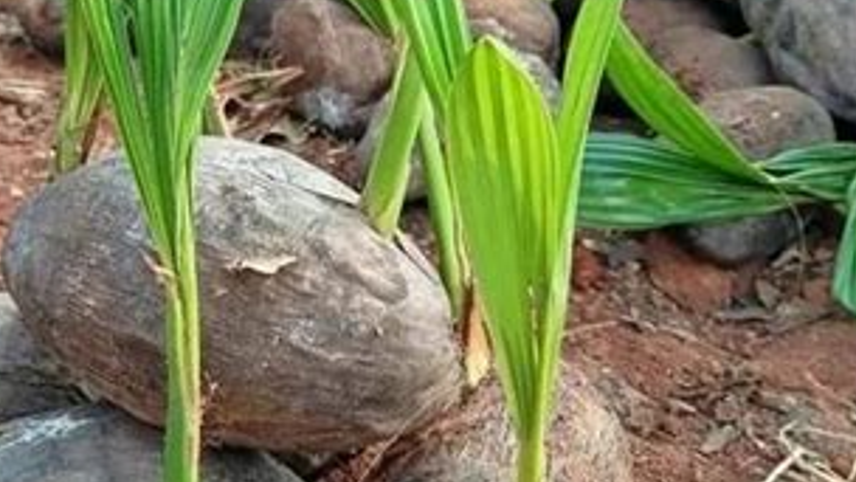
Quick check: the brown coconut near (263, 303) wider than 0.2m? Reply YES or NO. NO
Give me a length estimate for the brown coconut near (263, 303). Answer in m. 0.24
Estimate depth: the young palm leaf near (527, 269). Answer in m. 1.20
